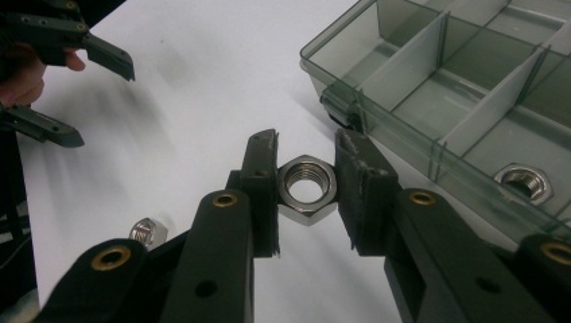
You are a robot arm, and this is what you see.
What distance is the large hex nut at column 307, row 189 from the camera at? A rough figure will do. ~18 cm
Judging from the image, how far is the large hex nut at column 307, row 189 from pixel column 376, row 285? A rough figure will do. ~7 cm
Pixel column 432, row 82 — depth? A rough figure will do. ~18 cm
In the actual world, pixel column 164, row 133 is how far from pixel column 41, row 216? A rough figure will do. ~14 cm
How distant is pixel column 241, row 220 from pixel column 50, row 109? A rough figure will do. ~38 cm
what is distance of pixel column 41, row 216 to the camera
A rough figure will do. ~26 cm
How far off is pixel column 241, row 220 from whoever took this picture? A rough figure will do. ~7 cm
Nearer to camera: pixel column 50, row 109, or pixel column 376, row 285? Pixel column 376, row 285
